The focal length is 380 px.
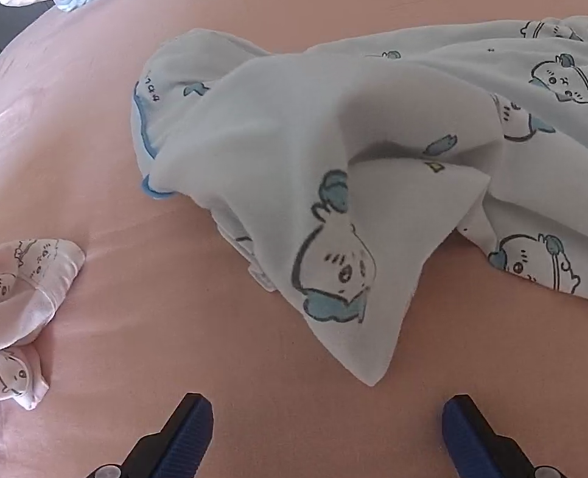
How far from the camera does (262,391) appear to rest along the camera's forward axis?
0.139m

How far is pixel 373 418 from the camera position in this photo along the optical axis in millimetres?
122

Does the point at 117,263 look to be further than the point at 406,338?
Yes

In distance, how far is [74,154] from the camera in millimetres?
276

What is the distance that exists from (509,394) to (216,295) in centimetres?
13.2

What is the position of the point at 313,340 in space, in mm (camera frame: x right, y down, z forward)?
(8, 40, 145)

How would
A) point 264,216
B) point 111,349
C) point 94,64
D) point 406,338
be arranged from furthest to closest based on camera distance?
point 94,64 > point 111,349 > point 406,338 > point 264,216

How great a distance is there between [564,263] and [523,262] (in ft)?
0.062

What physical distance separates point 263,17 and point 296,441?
0.337 m

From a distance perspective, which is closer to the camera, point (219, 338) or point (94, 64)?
point (219, 338)

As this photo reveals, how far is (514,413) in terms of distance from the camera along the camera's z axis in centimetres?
10.7

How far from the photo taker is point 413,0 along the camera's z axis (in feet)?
0.872

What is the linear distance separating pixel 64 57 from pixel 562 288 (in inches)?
26.28

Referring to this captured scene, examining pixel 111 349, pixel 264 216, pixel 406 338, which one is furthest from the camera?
pixel 111 349

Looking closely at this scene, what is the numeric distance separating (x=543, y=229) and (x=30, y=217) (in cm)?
35.0

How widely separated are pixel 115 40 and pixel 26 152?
18.8cm

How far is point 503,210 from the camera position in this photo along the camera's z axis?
135mm

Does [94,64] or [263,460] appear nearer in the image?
[263,460]

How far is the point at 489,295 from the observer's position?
132 millimetres

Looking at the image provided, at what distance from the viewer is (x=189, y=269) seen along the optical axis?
17.9 cm

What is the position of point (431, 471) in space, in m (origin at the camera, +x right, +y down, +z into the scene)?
(0.049, 0.082, 0.106)

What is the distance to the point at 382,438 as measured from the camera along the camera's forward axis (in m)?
0.117

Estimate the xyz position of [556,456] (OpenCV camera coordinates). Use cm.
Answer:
(9.7, 7.7, 9.3)
